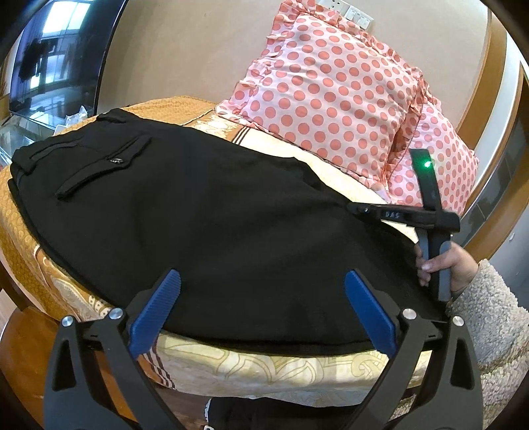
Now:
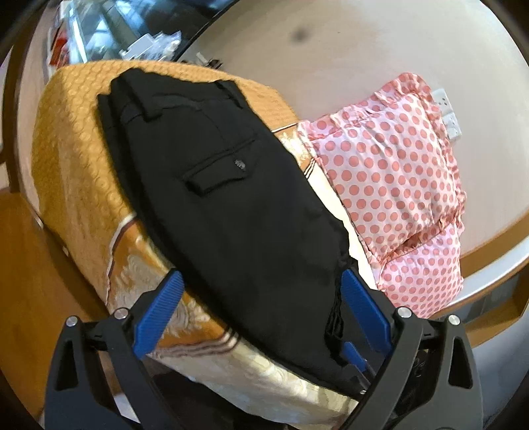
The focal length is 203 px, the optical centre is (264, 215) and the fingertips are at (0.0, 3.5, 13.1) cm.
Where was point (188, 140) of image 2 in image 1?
[60, 168]
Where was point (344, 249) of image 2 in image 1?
[315, 182]
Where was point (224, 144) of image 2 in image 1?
[100, 154]
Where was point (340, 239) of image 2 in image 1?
[301, 174]
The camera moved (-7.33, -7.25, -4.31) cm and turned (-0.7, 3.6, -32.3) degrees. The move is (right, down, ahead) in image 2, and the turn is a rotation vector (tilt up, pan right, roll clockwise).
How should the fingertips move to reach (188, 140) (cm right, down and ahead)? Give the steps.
Match in image 1: (60, 168)
Lens distortion: too large to triangulate
Estimated depth: about 13.1 cm
Right of the camera: about -5.4 cm
Down from the camera: about -5.4 cm
From the fingertips = (right, down, depth) - fingertips = (-5.4, -5.4, 13.1) - (0.0, 3.5, 13.1) = (-5.4, -8.9, 0.0) cm
Would closing now pinch that exact spot? no
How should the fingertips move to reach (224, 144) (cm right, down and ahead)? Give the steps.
Match in image 1: (100, 154)
Lens distortion: too large to triangulate
Estimated depth: about 17.0 cm
Right of the camera: about -3.5 cm
Down from the camera: about -6.3 cm
From the fingertips = (right, down, depth) - fingertips = (-3.5, -6.3, 17.0) - (0.0, 3.5, 13.1) = (-3.5, -9.8, 3.9) cm
Would closing now pinch that exact spot? no
